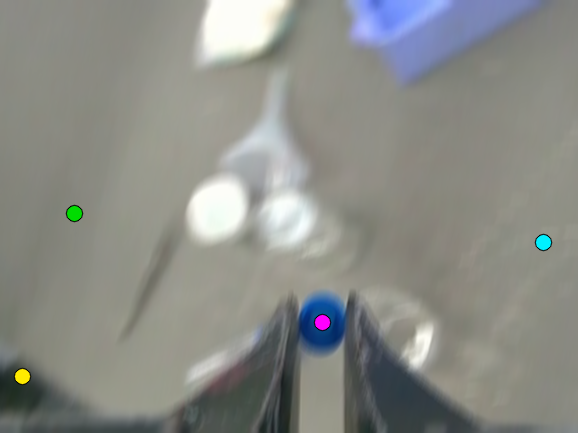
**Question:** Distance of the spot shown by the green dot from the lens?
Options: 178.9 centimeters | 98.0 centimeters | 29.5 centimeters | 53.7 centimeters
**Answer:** 53.7 centimeters

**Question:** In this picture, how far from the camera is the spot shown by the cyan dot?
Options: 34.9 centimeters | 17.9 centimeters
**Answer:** 34.9 centimeters

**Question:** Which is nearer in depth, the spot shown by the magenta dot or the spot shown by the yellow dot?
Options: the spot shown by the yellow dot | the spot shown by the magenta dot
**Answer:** the spot shown by the magenta dot

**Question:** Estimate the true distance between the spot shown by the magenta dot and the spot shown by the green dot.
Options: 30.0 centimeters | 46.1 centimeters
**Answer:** 46.1 centimeters

